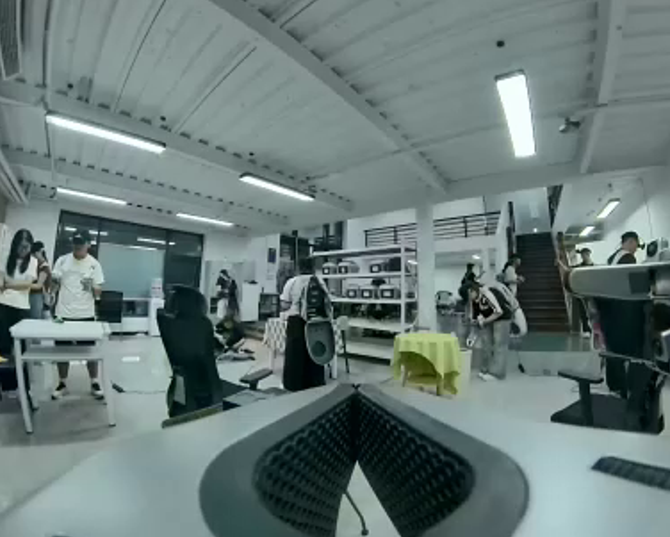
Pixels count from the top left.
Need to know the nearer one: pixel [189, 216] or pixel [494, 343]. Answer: Pixel [494, 343].
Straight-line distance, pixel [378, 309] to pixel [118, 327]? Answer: 17.7 ft.
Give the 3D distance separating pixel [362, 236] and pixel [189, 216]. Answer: 11.7 ft.
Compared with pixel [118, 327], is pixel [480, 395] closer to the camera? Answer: Yes.
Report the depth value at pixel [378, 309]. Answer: 15.3 ft.
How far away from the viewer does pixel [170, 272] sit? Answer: 17.2 ft.
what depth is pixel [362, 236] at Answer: 18.4 ft.
